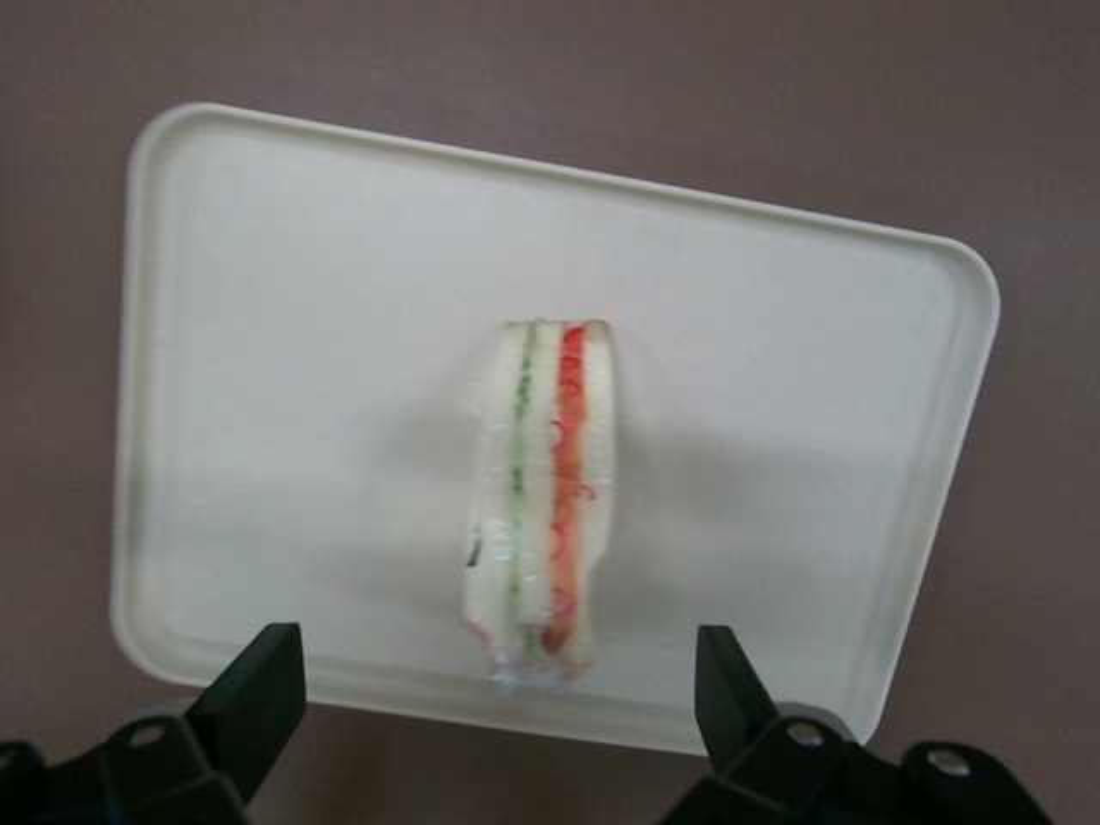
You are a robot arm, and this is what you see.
<question>Would someone be mistaken to describe the tray at (x=277, y=310) as bigger than the sandwich?</question>
<answer>no</answer>
<question>With a close-up lens at one fixed working distance, which of the tray at (x=277, y=310) or the sandwich would take more scanning to image completely?</question>
<answer>the tray</answer>
